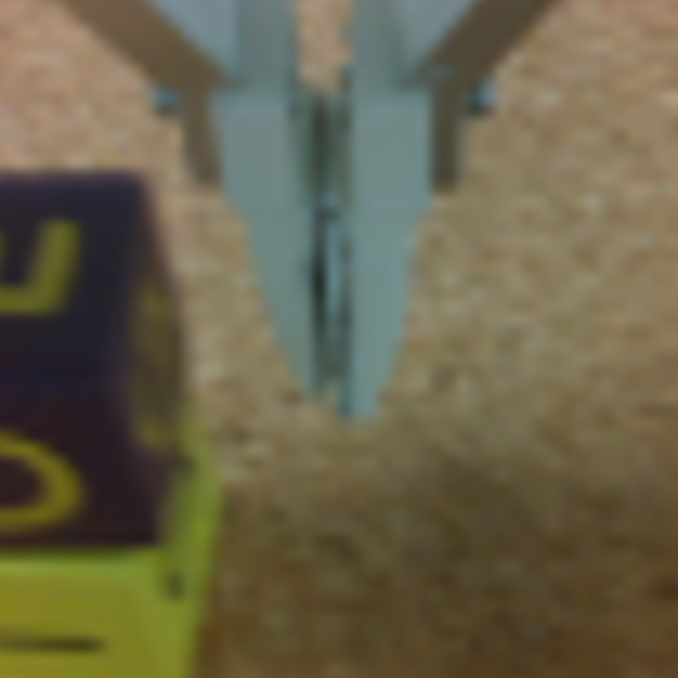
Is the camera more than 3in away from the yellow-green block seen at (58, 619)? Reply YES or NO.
YES
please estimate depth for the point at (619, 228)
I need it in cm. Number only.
24.4
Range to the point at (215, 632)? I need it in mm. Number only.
199
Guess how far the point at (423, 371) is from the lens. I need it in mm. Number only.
227
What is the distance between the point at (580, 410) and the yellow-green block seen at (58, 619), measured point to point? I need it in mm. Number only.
88
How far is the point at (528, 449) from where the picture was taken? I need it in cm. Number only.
21.5
